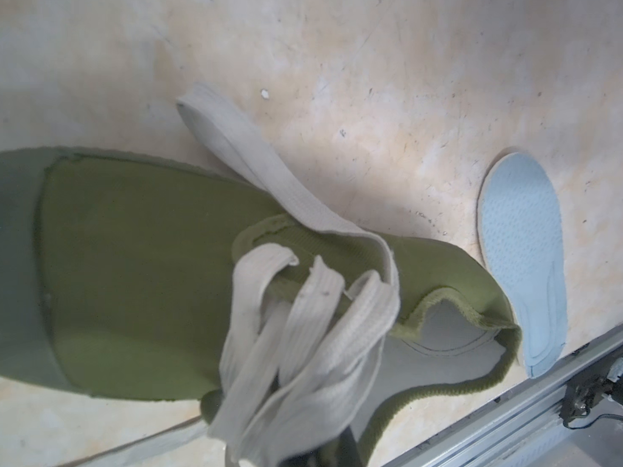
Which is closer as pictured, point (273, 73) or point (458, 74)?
point (273, 73)

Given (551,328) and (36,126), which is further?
(551,328)

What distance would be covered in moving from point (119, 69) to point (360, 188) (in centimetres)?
12.5

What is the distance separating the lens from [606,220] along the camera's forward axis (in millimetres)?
287

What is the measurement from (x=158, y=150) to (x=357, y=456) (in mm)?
129

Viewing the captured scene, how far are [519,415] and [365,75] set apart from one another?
0.395 metres

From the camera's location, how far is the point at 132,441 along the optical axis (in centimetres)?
15.7

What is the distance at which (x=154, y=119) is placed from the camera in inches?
4.86

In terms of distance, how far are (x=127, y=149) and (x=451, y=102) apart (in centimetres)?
18.0

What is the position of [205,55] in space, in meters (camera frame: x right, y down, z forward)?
(-0.046, -0.072, 0.125)

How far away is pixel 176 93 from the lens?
0.407 feet

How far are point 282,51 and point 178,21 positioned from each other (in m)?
0.044

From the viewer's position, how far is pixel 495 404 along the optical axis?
0.999 feet

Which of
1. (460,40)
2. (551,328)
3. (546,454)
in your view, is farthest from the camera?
(546,454)

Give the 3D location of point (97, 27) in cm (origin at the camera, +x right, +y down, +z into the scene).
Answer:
(-8.1, -7.3, 10.9)

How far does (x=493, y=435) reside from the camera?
1.038ft

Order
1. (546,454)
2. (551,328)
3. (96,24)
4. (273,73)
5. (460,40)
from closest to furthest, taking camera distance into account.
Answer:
(96,24) → (273,73) → (460,40) → (551,328) → (546,454)

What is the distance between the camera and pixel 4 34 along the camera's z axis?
3.97 inches

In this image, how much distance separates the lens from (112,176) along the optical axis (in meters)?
0.118

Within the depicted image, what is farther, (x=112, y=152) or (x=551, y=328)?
(x=551, y=328)

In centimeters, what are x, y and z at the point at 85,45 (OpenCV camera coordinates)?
(-8.6, -6.6, 10.9)

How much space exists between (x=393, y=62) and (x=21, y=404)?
245 mm

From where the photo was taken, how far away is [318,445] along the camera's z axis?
0.069 meters
